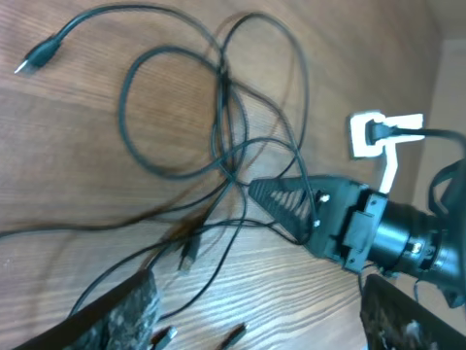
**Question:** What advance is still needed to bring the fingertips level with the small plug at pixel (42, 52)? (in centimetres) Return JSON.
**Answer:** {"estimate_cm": 12.2}

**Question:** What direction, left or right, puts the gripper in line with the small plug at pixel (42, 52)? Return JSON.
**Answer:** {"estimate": "left"}

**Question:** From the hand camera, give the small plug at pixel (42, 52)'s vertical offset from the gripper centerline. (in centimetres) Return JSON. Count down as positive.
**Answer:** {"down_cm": -5.7}

